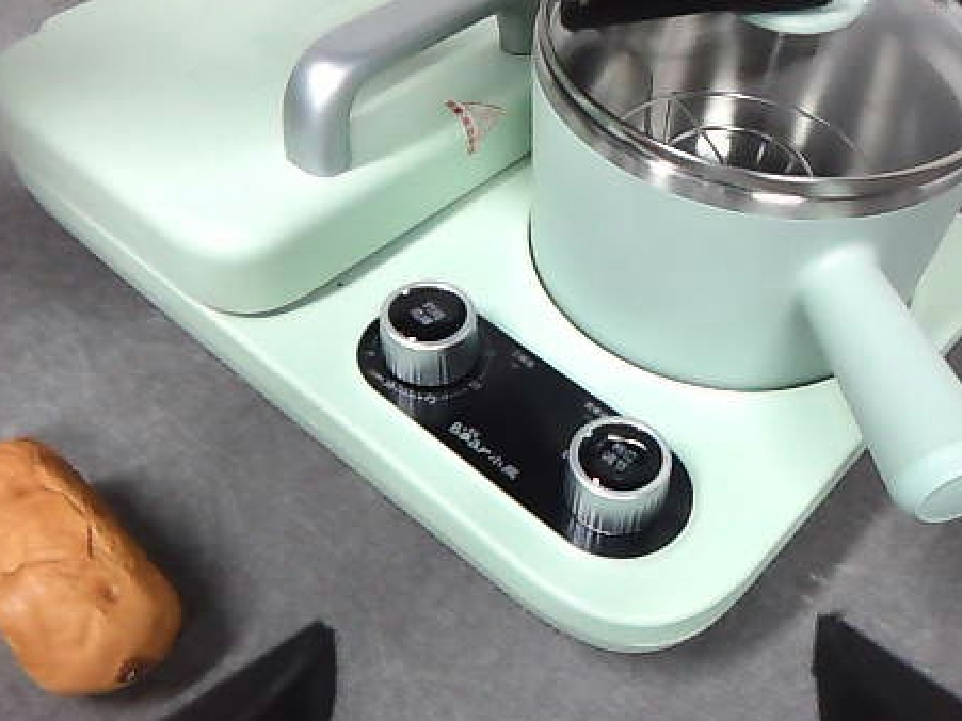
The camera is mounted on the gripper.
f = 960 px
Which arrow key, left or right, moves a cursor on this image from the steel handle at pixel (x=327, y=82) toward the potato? Left
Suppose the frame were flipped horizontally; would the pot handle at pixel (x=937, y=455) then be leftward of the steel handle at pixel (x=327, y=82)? Yes
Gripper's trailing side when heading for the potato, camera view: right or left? Right
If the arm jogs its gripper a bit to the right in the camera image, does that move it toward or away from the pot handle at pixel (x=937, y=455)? Toward
